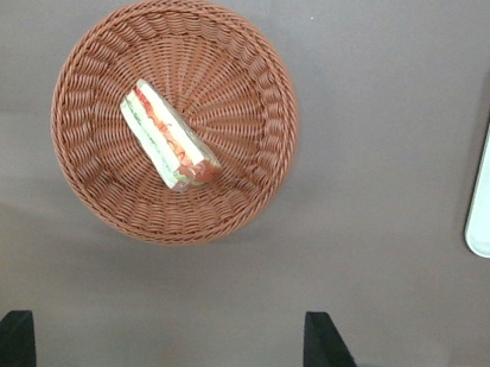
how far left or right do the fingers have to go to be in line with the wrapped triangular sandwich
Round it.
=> 3 centimeters to the left
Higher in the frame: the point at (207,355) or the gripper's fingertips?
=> the gripper's fingertips
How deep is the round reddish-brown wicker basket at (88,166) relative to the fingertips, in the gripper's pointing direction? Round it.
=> 42 centimeters
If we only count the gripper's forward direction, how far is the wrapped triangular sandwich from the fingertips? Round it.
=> 35 centimeters
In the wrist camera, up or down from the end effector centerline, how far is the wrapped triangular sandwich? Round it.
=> 3 centimeters up
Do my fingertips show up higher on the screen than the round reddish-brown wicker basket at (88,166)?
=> no
